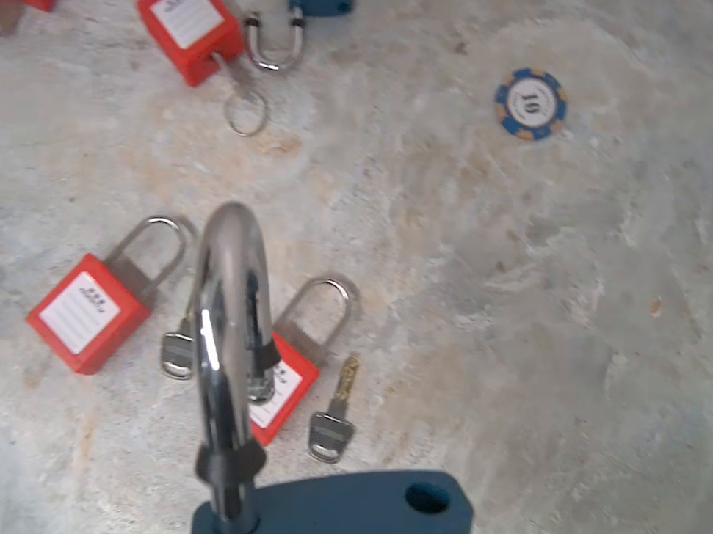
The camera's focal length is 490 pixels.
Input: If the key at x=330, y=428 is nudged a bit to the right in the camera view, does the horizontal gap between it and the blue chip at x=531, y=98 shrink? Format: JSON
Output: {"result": "yes"}
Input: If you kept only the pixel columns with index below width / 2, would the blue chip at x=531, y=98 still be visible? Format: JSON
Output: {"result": "no"}
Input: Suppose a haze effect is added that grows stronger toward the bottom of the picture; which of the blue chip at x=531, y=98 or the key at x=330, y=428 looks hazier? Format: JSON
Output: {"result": "the key"}
